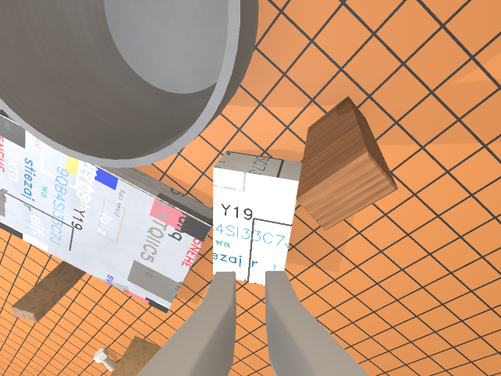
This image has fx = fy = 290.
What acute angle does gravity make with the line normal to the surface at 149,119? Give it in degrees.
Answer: 78
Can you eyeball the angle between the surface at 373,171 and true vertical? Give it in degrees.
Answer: 90
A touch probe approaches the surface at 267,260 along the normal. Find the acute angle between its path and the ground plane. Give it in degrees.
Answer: 90
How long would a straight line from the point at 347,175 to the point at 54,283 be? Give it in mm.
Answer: 311
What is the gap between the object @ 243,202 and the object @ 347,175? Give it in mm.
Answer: 19
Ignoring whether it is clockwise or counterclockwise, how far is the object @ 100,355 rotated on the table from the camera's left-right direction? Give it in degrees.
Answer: 64
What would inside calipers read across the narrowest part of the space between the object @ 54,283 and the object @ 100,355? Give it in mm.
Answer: 158
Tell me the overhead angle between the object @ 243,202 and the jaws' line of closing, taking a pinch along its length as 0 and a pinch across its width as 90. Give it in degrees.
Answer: 86
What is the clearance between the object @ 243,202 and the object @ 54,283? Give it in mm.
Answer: 161
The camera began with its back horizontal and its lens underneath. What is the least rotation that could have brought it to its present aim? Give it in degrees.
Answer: 31
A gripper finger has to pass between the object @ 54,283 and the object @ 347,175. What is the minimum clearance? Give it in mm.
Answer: 276
